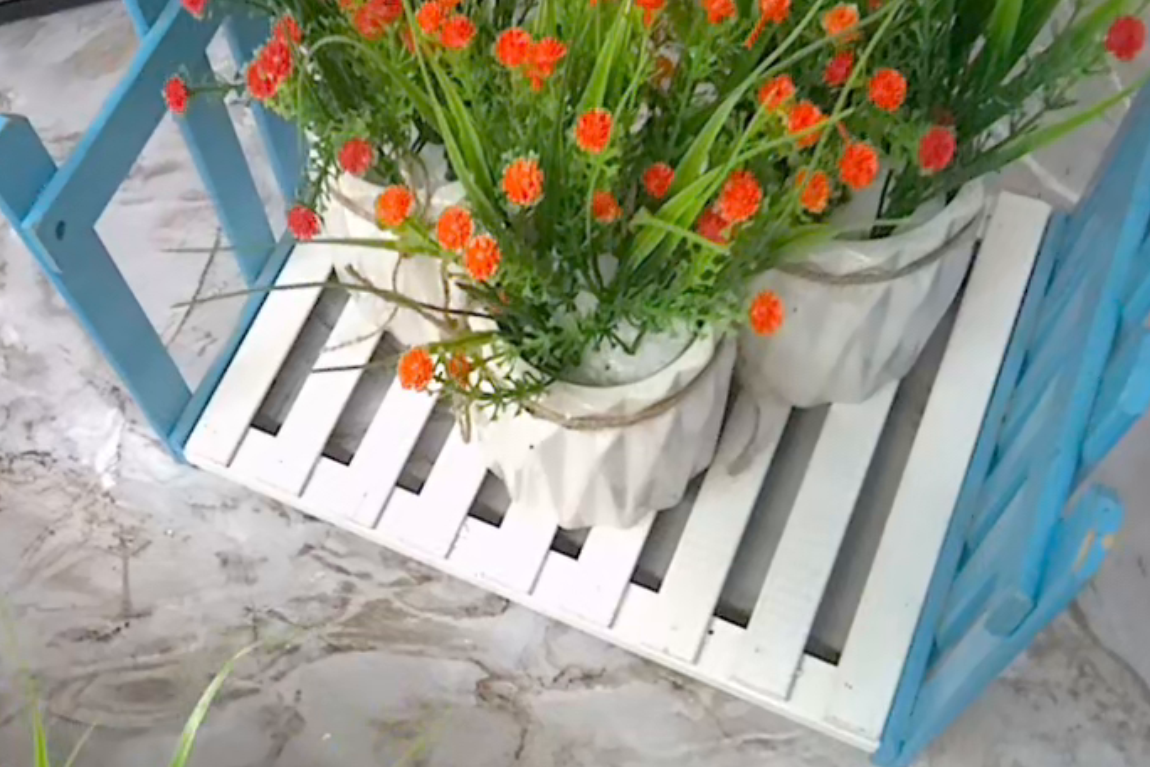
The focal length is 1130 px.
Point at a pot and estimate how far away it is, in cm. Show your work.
Location: (614, 436)
Edge pixels: (518, 497), (730, 375)
Apparent span = sqrt((730 - 518)**2 + (497 - 375)**2) = 245 px
True span ~ 8.0 cm
Depth = focal length * true span / apparent span = 1130 * 8.0 / 245 = 36.9 cm
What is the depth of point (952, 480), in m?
0.399
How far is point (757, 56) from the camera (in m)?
0.288
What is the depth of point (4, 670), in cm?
44.1
